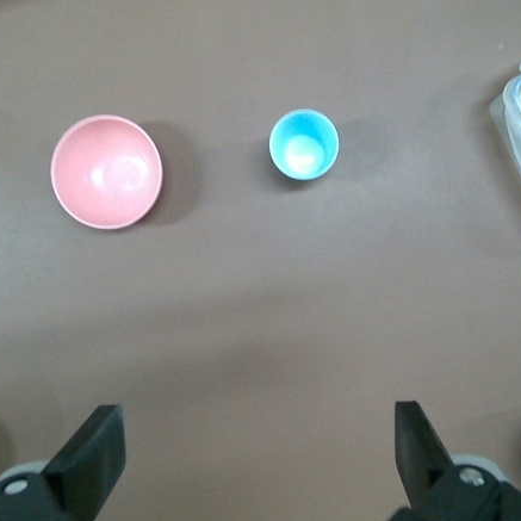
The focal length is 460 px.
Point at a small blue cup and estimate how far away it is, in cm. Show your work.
Position in the image: (303, 137)
Edges: (304, 110), (304, 179)
Size in pixels = 179 - 110 = 69 px
Real size ≈ 8.8 cm
Distance = focal length * real size / size in pixels = 460 * 8.8 / 69 = 58.7 cm
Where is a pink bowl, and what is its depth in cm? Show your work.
Position in the image: (106, 161)
Edges: (106, 115), (106, 228)
Size in pixels = 228 - 115 = 113 px
Real size ≈ 13.8 cm
Distance = focal length * real size / size in pixels = 460 * 13.8 / 113 = 56.2 cm
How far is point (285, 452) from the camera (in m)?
0.61
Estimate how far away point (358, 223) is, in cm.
59.5
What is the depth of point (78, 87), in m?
0.60
